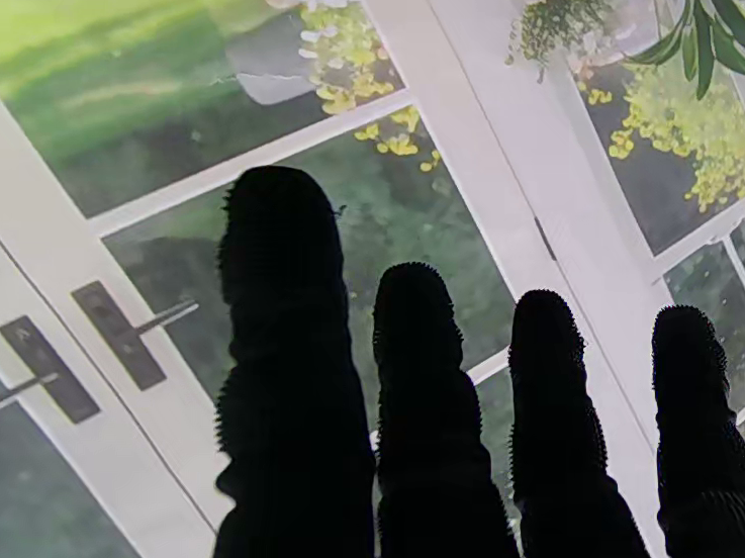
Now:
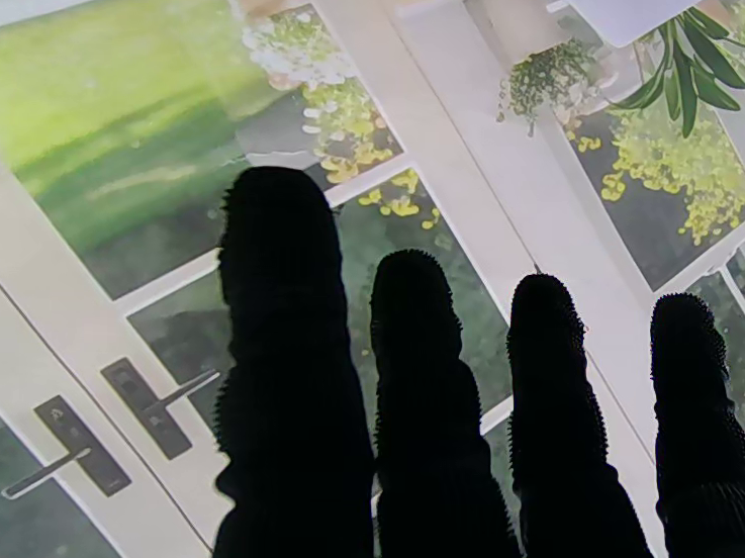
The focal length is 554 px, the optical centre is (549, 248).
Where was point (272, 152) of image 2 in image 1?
[265, 74]
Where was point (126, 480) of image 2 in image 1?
[95, 409]
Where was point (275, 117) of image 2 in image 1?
[269, 37]
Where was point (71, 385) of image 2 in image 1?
[39, 306]
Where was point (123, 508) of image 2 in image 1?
[91, 439]
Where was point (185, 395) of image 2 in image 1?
[161, 325]
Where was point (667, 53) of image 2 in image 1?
[687, 8]
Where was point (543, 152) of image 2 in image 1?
[551, 100]
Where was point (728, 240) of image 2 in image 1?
[734, 209]
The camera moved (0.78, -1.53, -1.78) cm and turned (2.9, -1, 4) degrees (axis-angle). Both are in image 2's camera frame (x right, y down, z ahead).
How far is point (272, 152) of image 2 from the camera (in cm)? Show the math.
Match in image 1: (265, 74)
Lens distortion: small
Corrected for the turn = (265, 74) rotated by (-2.9, 1, -4) degrees = (271, 125)
Parallax in y = 125 − 152 = -27 px
Pixels from centre = 125 − 248 = -123 px
Depth = (focal length × move down − pixels from centre × move ahead) ÷ parallax = (554 × (-1.53) − (-123) × (-1.78)) ÷ (-27) = (-847.62 − 218.94) ÷ (-27) = -1066.56 ÷ (-27) = 39.5 cm
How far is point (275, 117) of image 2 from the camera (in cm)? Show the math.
Match in image 1: (269, 37)
Lens distortion: small
Corrected for the turn = (269, 37) rotated by (-2.9, 1, -4) degrees = (273, 89)
Parallax in y = 89 − 117 = -28 px
Pixels from centre = 89 − 248 = -159 px
Depth = (focal length × move down − pixels from centre × move ahead) ÷ parallax = (554 × (-1.53) − (-159) × (-1.78)) ÷ (-28) = (-847.62 − 283.02) ÷ (-28) = -1130.64 ÷ (-28) = 40.4 cm
